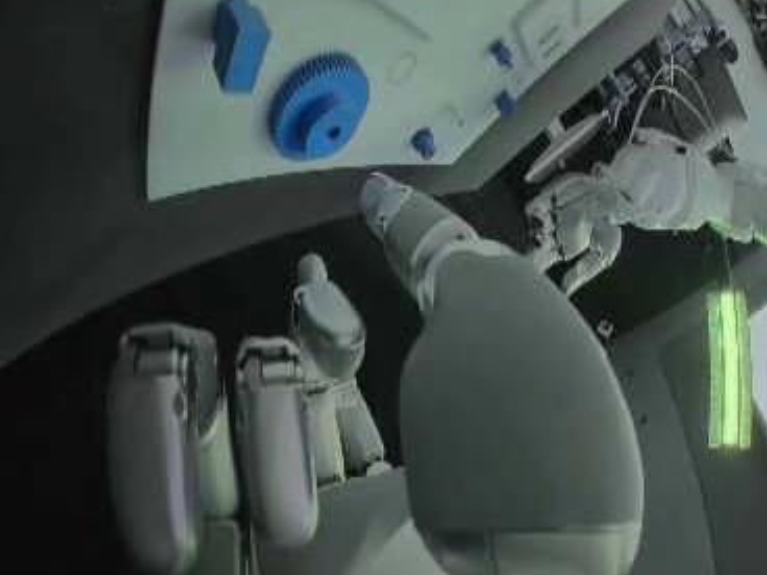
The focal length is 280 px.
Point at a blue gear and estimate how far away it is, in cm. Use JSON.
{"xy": [322, 103], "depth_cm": 13.1}
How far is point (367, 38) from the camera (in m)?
0.13
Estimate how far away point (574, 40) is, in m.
0.24
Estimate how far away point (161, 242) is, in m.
0.15
